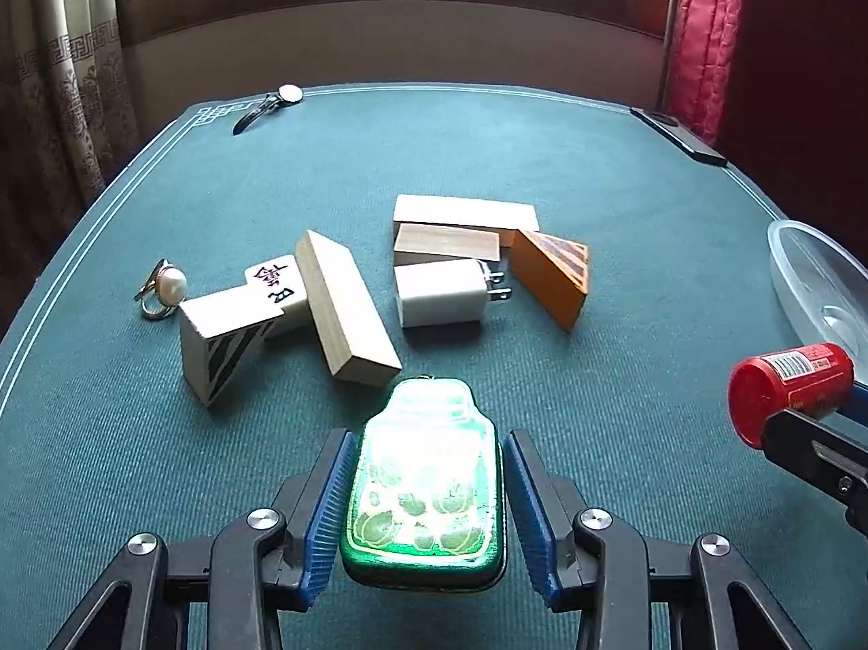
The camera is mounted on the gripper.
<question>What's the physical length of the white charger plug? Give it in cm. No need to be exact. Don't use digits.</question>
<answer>Four centimetres.</answer>
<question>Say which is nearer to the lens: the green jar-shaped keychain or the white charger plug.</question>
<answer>The green jar-shaped keychain.</answer>
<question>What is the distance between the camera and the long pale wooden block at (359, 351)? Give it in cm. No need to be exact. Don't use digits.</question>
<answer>Seventeen centimetres.</answer>
